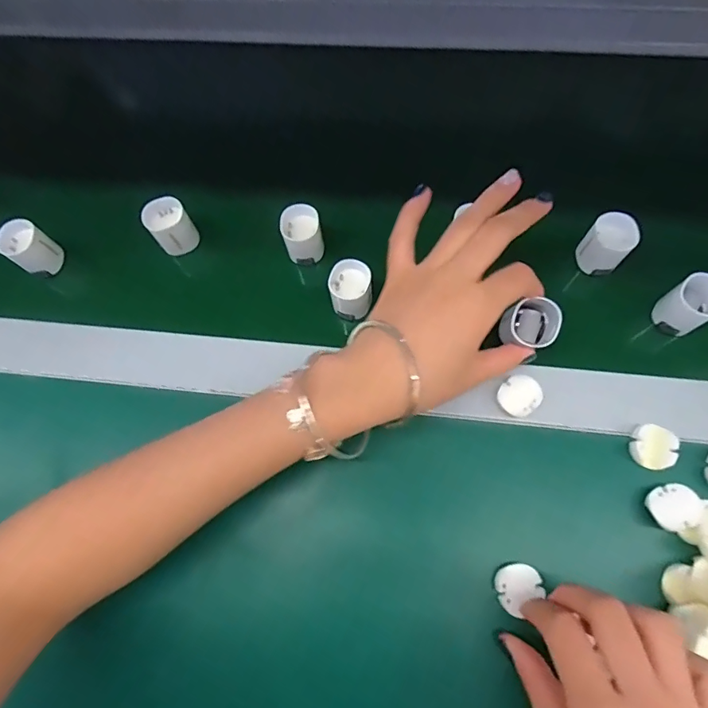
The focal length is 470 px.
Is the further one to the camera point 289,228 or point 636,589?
point 289,228

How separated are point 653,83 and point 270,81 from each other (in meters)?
0.835

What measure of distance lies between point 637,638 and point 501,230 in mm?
206

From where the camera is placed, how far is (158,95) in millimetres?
505

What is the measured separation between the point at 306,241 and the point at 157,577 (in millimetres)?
244

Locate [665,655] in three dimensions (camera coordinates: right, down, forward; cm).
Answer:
(13.7, 13.3, 20.4)

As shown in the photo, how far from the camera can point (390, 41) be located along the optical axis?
0.497 metres

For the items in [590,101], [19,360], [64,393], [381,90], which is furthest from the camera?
[590,101]

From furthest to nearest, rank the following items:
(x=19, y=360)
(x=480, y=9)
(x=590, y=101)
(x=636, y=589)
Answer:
(x=590, y=101) → (x=480, y=9) → (x=19, y=360) → (x=636, y=589)

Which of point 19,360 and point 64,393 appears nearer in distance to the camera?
point 64,393

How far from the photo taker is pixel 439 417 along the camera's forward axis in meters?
0.313

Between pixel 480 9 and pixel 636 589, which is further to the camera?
pixel 480 9

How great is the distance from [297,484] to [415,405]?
11.1 centimetres

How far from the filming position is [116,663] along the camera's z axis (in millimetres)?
270

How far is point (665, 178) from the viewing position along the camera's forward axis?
0.662 meters

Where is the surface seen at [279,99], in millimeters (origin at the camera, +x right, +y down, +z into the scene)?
(-87, -298, 544)

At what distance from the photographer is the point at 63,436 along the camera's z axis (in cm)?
32.7

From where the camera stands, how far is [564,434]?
0.301 metres

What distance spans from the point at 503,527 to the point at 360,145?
557mm

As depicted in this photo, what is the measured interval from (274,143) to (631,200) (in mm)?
517

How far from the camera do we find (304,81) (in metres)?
0.556

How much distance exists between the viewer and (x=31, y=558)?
0.225 m

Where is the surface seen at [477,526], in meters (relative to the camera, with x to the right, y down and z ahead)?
(0.081, 0.113, 0.305)
